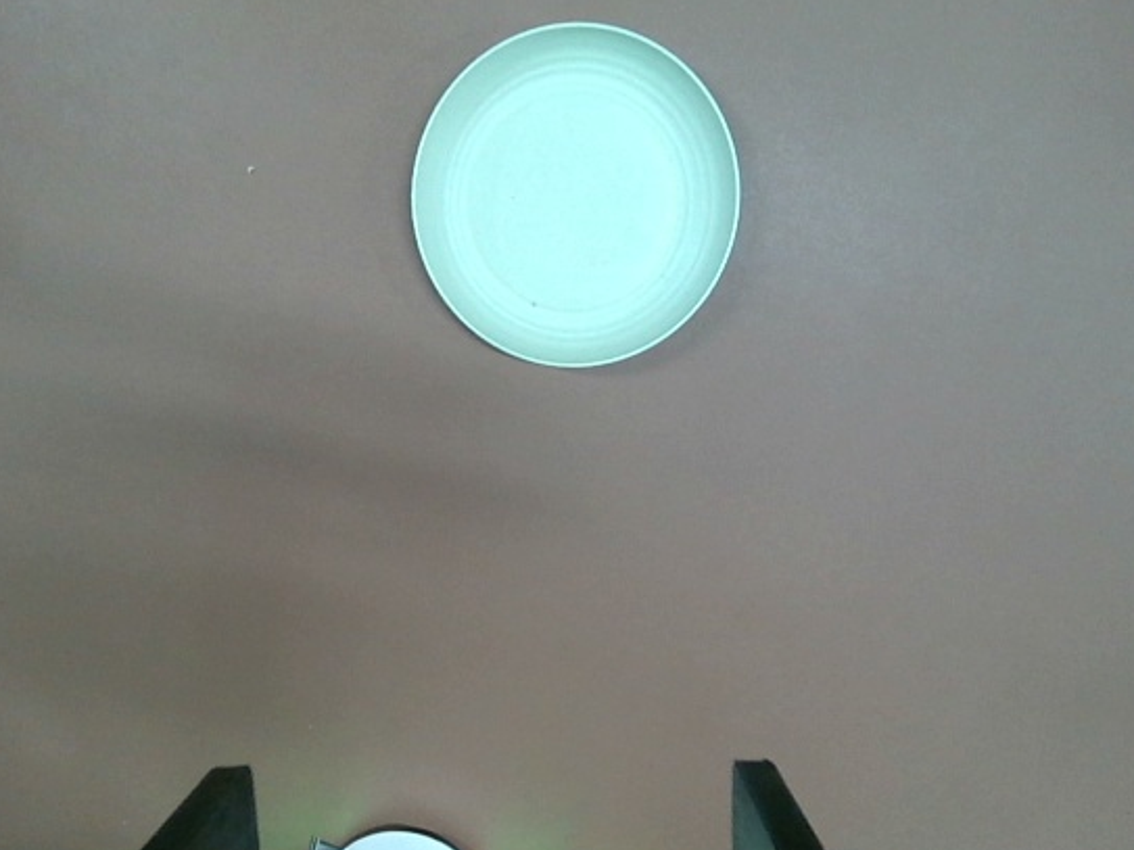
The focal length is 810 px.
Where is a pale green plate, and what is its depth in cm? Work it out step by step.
Position in the image: (577, 161)
Edges: (575, 24), (575, 366)
Size in the image = 366 − 24 = 342 px
Physical size ≈ 22.9 cm
Distance = focal length × physical size ÷ size in the image = 810 × 22.9 ÷ 342 = 54.2 cm
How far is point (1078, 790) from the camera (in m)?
0.678
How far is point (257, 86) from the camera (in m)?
0.562
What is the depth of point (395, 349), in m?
0.606
